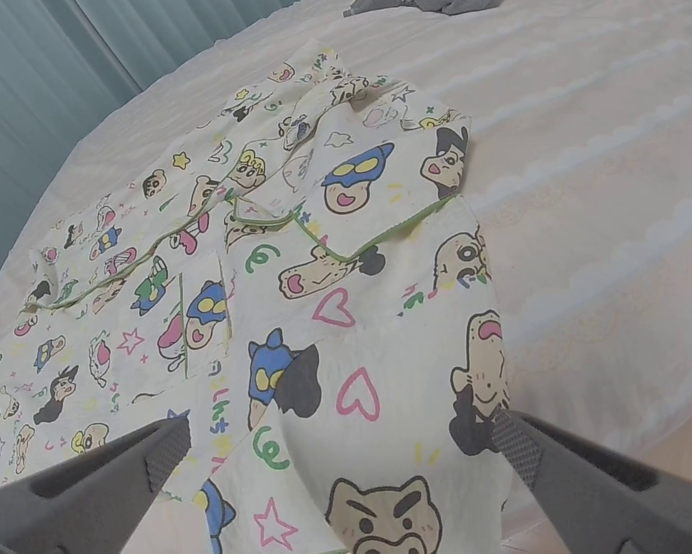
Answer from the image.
In this picture, how far from the camera is the point at (x=503, y=479)? A rough figure will do.
4 inches
What is the depth value of the point at (x=79, y=352)? A rough figure will do.
9 inches
Looking at this photo, is the point at (x=129, y=292) farther from the camera than the point at (x=409, y=549)?
Yes
How far away from the viewer does the point at (x=199, y=117) sit? A rough figure will do.
19 inches
Please give distance of the point at (x=501, y=61) from the point at (x=199, y=117). A rough figure will do.
18 inches
